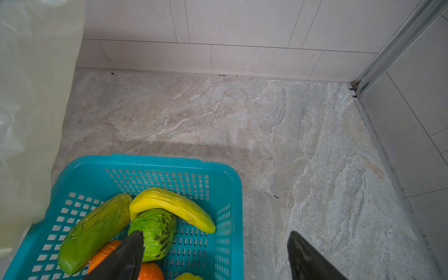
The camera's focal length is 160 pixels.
What is the camera-relative position of the banana, in inches, with the axes x forward, y left, z up?
9.9, 3.0, -3.3
